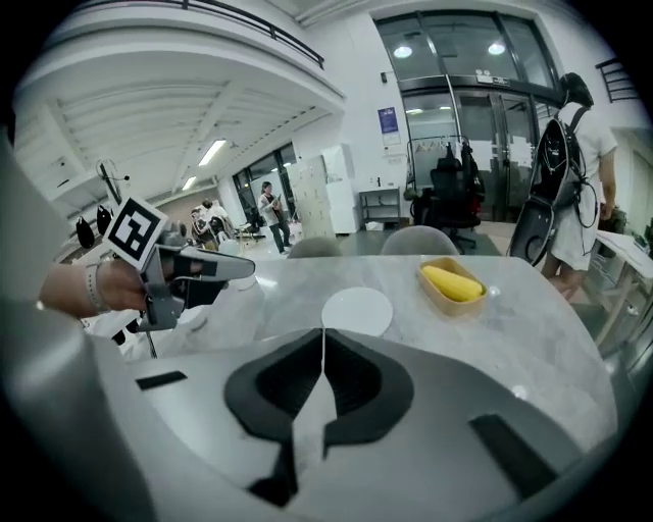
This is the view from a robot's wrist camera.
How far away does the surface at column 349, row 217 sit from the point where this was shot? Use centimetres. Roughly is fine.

290 cm.

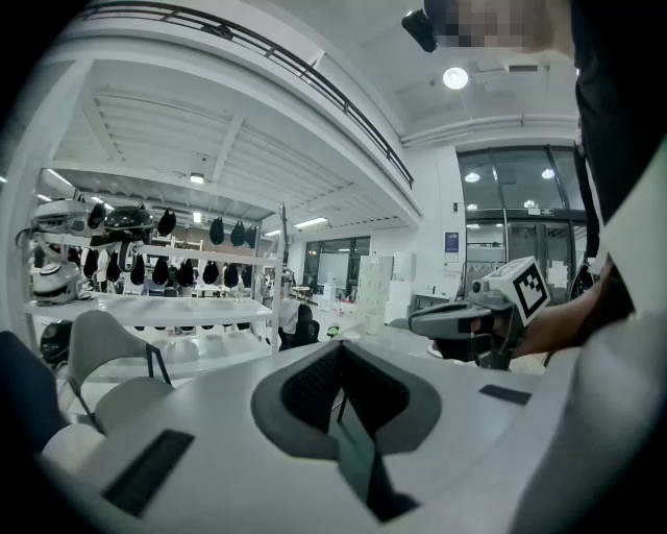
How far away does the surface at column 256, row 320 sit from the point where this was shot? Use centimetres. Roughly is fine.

107 cm.

